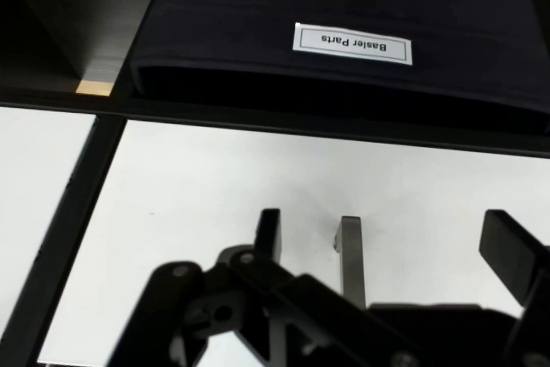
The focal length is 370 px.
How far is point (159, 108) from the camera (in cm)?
28.4
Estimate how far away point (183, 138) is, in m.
0.276
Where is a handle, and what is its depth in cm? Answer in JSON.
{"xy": [352, 259], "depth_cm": 20.7}
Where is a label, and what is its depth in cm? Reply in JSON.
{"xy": [352, 44], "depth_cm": 28.2}
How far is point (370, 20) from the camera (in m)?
0.297
